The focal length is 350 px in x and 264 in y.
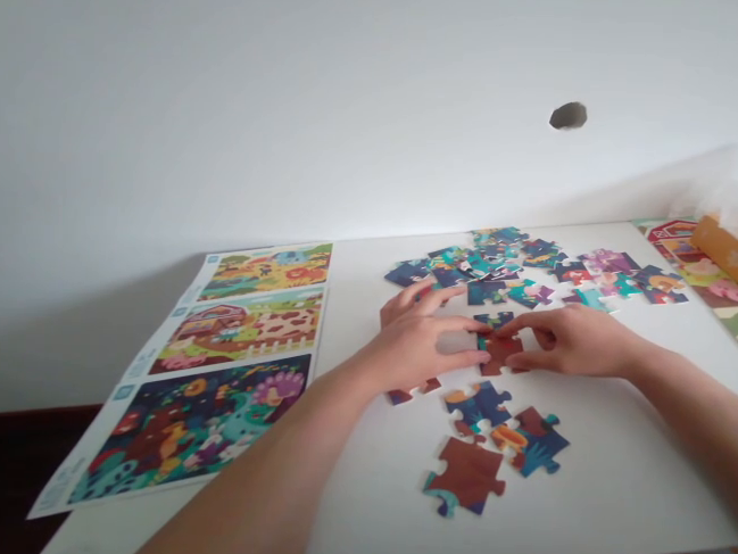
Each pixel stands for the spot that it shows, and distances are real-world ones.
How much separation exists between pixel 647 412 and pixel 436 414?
0.174 metres

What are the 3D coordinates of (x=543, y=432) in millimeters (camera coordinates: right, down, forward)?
(137, 164, 270)

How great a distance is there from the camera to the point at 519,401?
0.973 ft

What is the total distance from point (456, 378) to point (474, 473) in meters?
0.092

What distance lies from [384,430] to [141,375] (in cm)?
25.7

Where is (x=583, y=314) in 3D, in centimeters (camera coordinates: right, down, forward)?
(18.2, 4.6, 27.4)

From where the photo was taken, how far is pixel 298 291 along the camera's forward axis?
0.496 metres

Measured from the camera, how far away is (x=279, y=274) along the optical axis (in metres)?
0.535

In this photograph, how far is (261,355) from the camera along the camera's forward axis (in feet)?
1.386

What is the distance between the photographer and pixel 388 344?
322 mm

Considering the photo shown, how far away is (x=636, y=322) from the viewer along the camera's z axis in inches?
12.40

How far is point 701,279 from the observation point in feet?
1.072

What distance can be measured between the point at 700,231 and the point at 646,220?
91 mm

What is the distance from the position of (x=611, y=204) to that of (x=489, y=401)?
0.443 metres

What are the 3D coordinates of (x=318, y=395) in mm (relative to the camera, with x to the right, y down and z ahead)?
(-31, 115, 305)

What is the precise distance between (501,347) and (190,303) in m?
0.380

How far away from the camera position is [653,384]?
222mm

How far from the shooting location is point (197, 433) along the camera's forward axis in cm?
37.4
